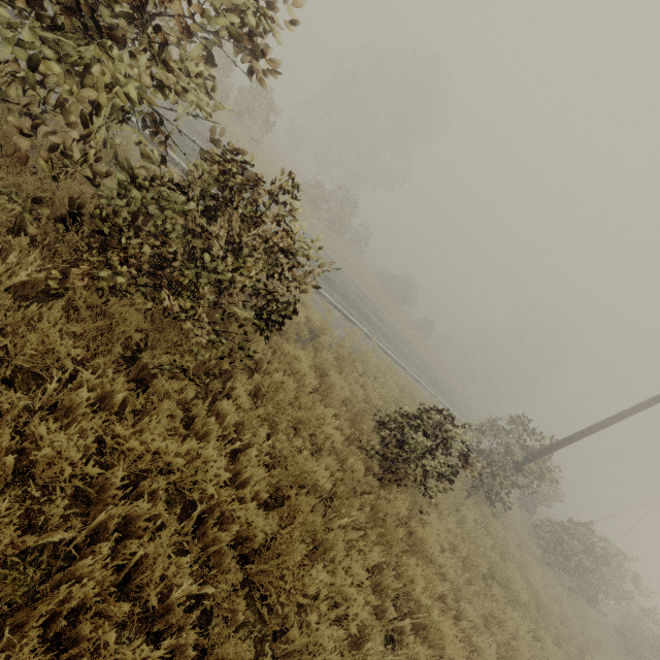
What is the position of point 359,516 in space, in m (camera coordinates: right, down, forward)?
(0.43, 2.74, 4.86)

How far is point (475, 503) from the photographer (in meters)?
12.1

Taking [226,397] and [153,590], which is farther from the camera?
[226,397]

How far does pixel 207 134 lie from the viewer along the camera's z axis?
11672 millimetres

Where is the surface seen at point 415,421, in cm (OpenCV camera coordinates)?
(173, 185, 671)

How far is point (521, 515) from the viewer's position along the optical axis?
1839 centimetres

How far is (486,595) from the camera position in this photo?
765 centimetres

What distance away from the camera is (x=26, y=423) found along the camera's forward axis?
8.52 feet

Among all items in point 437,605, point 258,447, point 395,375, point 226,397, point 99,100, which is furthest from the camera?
point 395,375

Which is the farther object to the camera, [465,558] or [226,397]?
[465,558]

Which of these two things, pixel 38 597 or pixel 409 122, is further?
pixel 409 122

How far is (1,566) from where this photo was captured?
6.71ft

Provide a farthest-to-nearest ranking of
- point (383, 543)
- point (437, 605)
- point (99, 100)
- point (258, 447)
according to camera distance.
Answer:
1. point (437, 605)
2. point (383, 543)
3. point (258, 447)
4. point (99, 100)

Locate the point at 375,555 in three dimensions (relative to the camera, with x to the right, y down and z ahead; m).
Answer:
(0.64, 3.14, 4.59)

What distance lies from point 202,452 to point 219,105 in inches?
134

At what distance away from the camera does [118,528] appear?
2.65m

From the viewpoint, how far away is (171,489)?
10.5ft

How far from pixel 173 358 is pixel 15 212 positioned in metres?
1.97

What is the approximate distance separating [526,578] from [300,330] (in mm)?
11439

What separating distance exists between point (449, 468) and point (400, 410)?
4.87 feet

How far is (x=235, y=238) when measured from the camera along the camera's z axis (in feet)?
11.7

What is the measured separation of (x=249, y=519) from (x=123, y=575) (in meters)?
1.11
